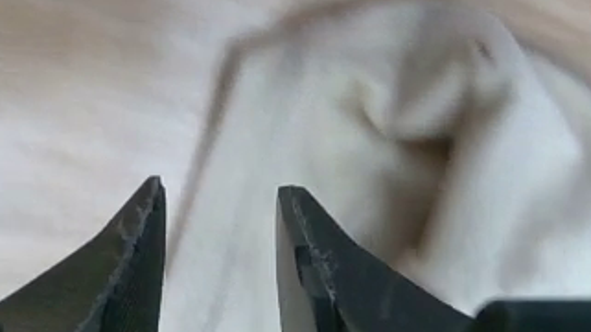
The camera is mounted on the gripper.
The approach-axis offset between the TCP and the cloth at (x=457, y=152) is 1.3 inches.
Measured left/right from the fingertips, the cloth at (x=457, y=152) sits 2.5 inches right.
